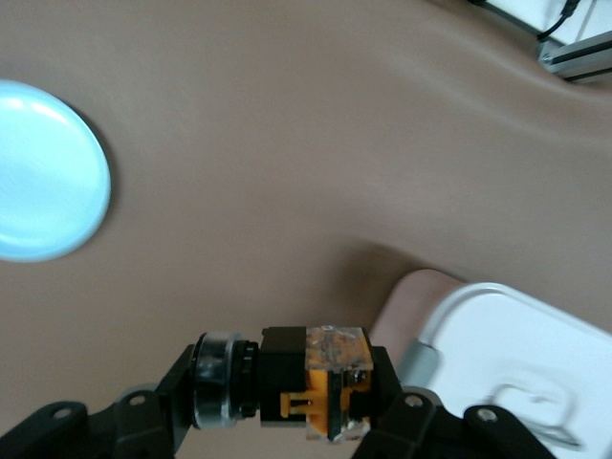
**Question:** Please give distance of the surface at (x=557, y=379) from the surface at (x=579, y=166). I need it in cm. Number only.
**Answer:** 31.3

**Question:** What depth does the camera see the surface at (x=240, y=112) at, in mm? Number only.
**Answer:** 436

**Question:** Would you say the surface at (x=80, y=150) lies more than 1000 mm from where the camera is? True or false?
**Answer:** False.

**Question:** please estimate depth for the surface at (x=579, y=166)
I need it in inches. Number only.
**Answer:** 21.3

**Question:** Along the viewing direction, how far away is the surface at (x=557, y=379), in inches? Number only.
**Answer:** 16.5

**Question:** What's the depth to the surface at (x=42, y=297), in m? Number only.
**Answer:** 0.435

